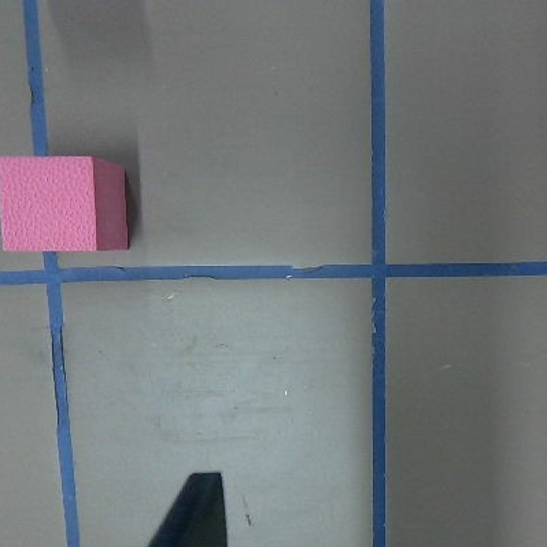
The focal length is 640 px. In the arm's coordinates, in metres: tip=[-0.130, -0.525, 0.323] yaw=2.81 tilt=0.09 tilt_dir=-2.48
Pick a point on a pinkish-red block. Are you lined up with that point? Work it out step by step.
Pinkish-red block: pixel (62, 202)
Where the gripper would land: (375, 320)
Gap right in the image ≈ -0.198 m
Gap up in the image ≈ 0.087 m
Image right, in the arm's axes = (cos(yaw), sin(yaw)) = (cos(2.81), sin(2.81)) = (-0.946, 0.326)
Image up, in the arm's axes = (-sin(yaw), cos(yaw)) = (-0.326, -0.946)
Move = gap right × image right + gap up × image up = -0.198 × (-0.946, 0.326) + 0.087 × (-0.326, -0.946) = (0.159, -0.147) m
Target = tip + move = (-0.130, -0.525) + (0.159, -0.147) = (0.029, -0.672) m
Distance to move = √(0.159² + (-0.147)²) = 0.217 m
Lined up (within 0.02 m)? 0.217 ≥ 0.02, so no
